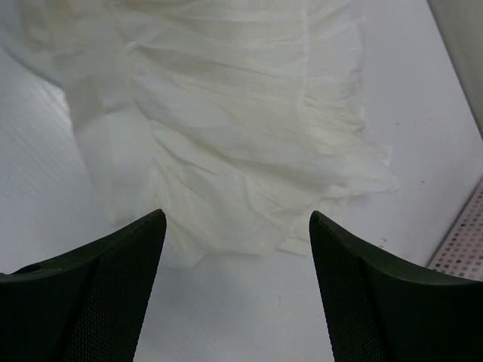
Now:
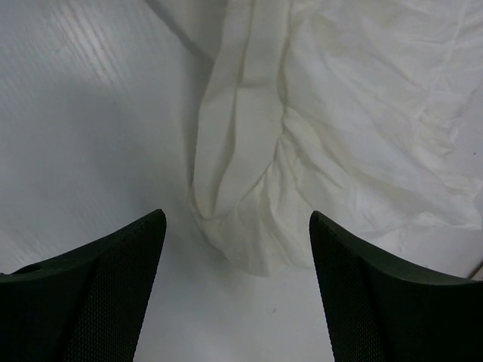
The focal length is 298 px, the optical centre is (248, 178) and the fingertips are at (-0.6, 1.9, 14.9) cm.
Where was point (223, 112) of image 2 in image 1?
[100, 135]
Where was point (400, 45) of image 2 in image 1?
[249, 50]
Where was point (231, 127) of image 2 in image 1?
[109, 145]
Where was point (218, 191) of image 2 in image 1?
[115, 199]
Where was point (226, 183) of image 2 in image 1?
[121, 190]
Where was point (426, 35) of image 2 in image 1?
[274, 37]
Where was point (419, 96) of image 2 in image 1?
[293, 86]
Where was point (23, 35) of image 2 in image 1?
out of view
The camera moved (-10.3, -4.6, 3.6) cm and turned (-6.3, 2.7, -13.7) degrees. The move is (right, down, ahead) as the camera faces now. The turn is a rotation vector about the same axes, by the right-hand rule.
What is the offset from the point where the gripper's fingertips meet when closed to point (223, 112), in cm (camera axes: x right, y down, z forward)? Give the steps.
In image 1: (100, 135)
Lens distortion: small
Corrected for the turn = (100, 135) rotated by (6.3, -2.7, 13.7) degrees = (97, 62)
Parallax in x = 97 − 223 = -126 px
Pixels from centre = 97 − 248 = -151 px
Depth = (focal length × move right − pixels from centre × move ahead) ÷ parallax = (298 × (-10.3) − (-151) × 3.6) ÷ (-126) = (-3069.4 − (-543.6)) ÷ (-126) = -2525.8 ÷ (-126) = 20.0 cm
Right of the camera = (x − centre x) × depth ÷ focal length = (223 − 248) × 20.0 ÷ 298 = -1.7 cm
Down from the camera = (y − centre y) × depth ÷ focal length = (112 − 178) × 20.0 ÷ 298 = -4.4 cm
Offset = (right, down, depth) − fingertips = (-1.7, -4.4, 20.0) − (-0.6, 1.9, 14.9) = (-1.1, -6.3, 5.1) cm
Would the fingertips close on that exact spot? no
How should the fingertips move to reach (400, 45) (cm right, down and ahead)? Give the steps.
In image 1: (249, 50)
Lens distortion: small
Corrected for the turn = (249, 50) rotated by (6.3, -2.7, 13.7) degrees = (271, 12)
Parallax in x = 271 − 400 = -129 px
Pixels from centre = 271 − 248 = 23 px
Depth = (focal length × move right − pixels from centre × move ahead) ÷ parallax = (298 × (-10.3) − 23 × 3.6) ÷ (-129) = (-3069.4 − 82.8) ÷ (-129) = -3152.2 ÷ (-129) = 24.4 cm
Right of the camera ≈ 12.7 cm
Down from the camera ≈ -11.1 cm
Offset = (right, down, depth) − fingertips = (12.7, -11.1, 24.4) − (-0.6, 1.9, 14.9) = (13.3, -13.0, 9.5) cm
Would the fingertips close on that exact spot? no
